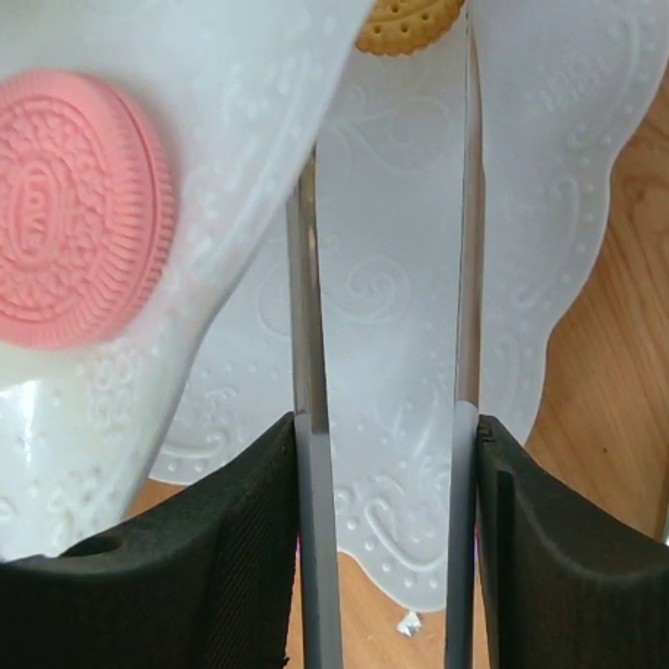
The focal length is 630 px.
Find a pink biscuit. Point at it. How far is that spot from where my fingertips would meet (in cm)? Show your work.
Where the fingertips would meet: at (393, 430), depth ≈ 14.9 cm
Pink biscuit: at (60, 196), depth ≈ 9.8 cm
Ahead = object depth - fingertip depth = 9.8 - 14.9 = -5.1 cm
Right of the fingertips ≈ -5.0 cm
Down from the fingertips ≈ -4.3 cm
Straight-line distance = sqrt(ahead^2 + right^2 + down^2) = sqrt((-5.1)^2 + (-5.0)^2 + (-4.3)^2) = 8.3 cm
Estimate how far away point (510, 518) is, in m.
0.090
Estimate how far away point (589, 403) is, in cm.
20.7
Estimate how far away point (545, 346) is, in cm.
19.3
